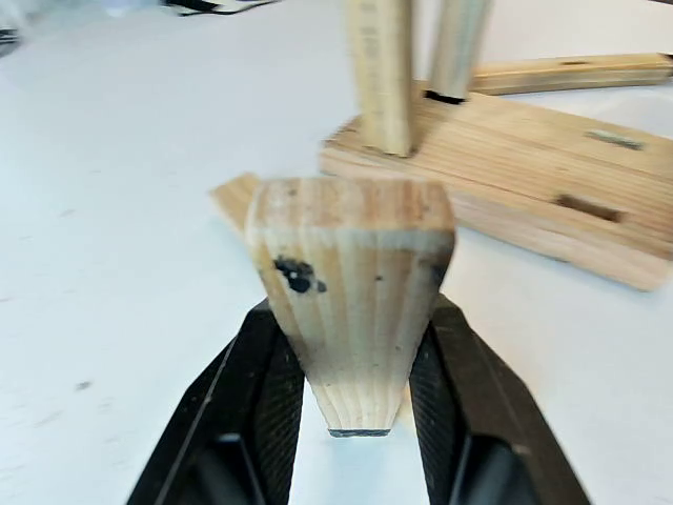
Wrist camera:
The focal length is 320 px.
Of the two, point column 481, row 355 and point column 446, row 165, the one nearest the camera is point column 481, row 355.
Of the two, the short crossbar at pixel column 353, row 300 and point column 455, row 119, the one nearest the camera is the short crossbar at pixel column 353, row 300.
Of the two, point column 590, row 244 and point column 39, row 482, the one nearest the camera is point column 39, row 482.
The distance between the lens and point column 430, row 299 is 58 millimeters.
Point column 436, row 322 lies at roughly 69 millimeters from the camera.
Measured point to point, the short crossbar at pixel column 353, row 300 and point column 430, row 299 are 14 millimeters apart.
